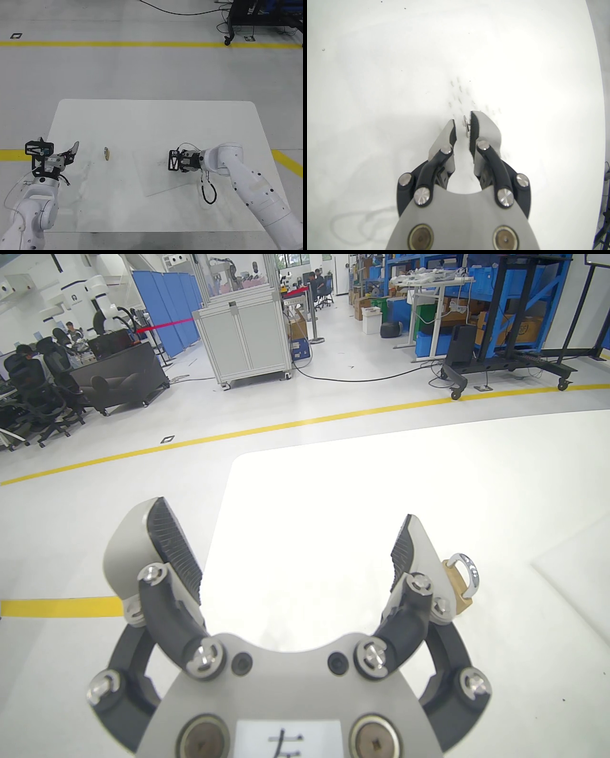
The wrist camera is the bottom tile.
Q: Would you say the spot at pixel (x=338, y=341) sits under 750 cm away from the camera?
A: Yes.
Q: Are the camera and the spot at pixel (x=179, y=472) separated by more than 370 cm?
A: No.
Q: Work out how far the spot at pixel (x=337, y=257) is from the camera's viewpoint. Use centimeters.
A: 587.0 cm.
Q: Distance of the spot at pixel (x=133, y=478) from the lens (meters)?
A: 1.884 m.
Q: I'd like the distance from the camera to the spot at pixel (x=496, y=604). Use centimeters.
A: 22.1 cm.
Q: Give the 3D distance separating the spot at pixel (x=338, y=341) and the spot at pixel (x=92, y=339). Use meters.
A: 3.675 m.
